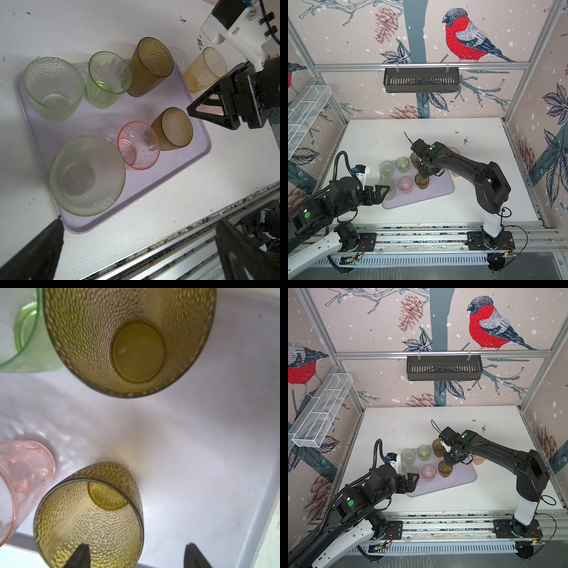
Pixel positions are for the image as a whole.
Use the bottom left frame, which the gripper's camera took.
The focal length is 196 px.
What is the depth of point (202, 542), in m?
0.208
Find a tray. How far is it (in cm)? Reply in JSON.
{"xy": [236, 422], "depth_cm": 18.4}
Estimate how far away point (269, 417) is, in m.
0.181
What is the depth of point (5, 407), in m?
0.193
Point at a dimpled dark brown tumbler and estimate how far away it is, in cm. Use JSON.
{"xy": [89, 526], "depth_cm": 17.6}
